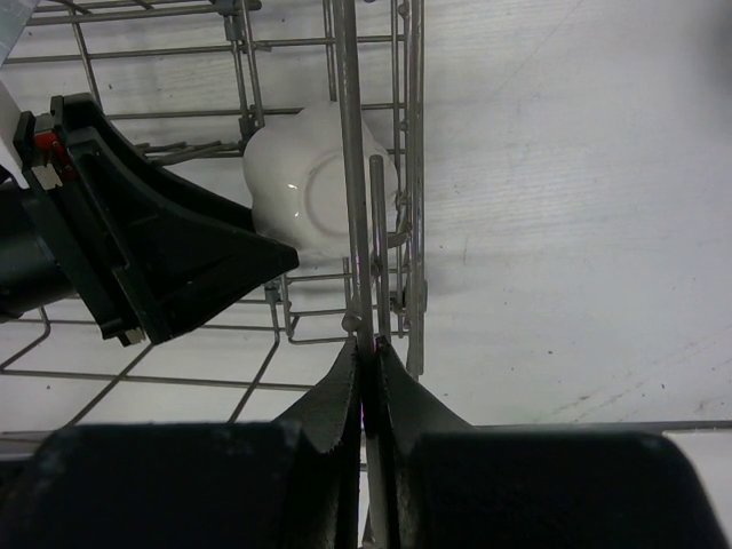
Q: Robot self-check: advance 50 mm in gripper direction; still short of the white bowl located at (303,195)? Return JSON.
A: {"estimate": true}
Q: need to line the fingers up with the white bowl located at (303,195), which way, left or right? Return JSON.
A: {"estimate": "left"}
